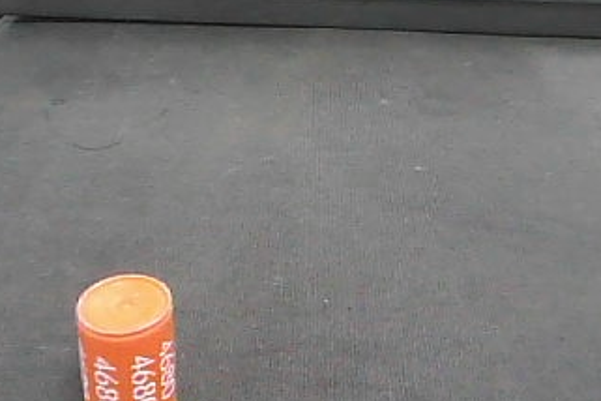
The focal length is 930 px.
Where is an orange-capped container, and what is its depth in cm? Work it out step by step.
Pixel: (124, 310)
Endpoints: (82, 370), (174, 364)
Size in pixels = sqrt((174 - 82)^2 + (370 - 364)^2) = 92 px
True size ≈ 4.3 cm
Depth = focal length * true size / size in pixels = 930 * 4.3 / 92 = 43.5 cm
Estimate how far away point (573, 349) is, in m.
0.546
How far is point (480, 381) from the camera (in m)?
0.520
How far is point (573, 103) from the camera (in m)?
0.841
